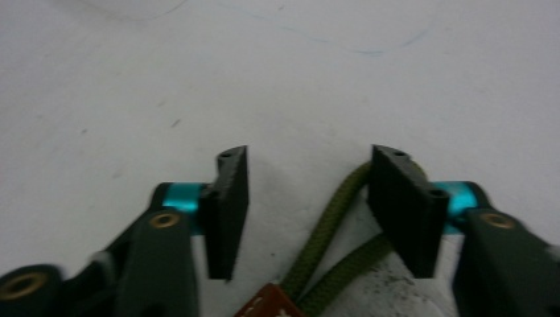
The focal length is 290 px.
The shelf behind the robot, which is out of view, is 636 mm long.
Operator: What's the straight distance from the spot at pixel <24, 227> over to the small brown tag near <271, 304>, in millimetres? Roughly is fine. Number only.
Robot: 101
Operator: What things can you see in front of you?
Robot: Green cord, brown item, pale surface, gripper fingers
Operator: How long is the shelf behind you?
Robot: 636 mm
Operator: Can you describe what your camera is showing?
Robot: Two black gripper fingers with teal parts are over a scuffed, pale surface, with a looped green cord attached to a brown item at the bottom edge.
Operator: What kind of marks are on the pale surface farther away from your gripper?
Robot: Faint blue lines and small dark specks
